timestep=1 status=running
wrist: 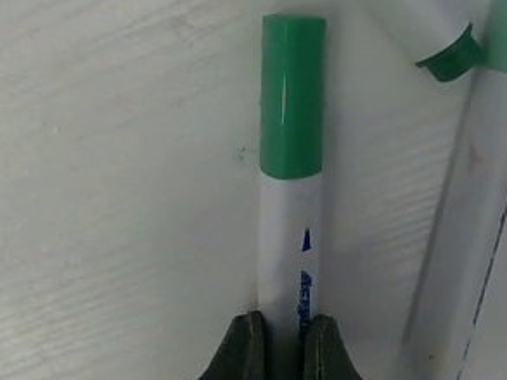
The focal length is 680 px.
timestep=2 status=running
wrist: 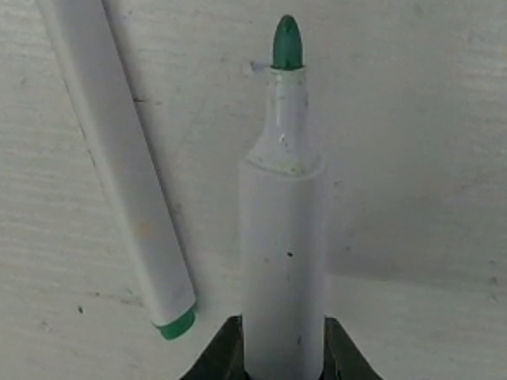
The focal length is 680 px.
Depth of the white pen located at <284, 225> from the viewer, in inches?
3.9 inches
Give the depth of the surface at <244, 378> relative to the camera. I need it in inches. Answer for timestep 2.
4.2 inches
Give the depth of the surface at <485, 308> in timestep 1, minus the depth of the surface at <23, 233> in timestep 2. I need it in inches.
-1.3 inches
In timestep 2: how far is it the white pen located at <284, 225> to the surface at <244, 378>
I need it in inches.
1.0 inches
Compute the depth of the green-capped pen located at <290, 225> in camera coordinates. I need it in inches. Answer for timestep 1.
5.2 inches
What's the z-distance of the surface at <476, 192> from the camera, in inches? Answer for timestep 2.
5.9 inches
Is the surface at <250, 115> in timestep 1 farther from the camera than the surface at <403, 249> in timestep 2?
no
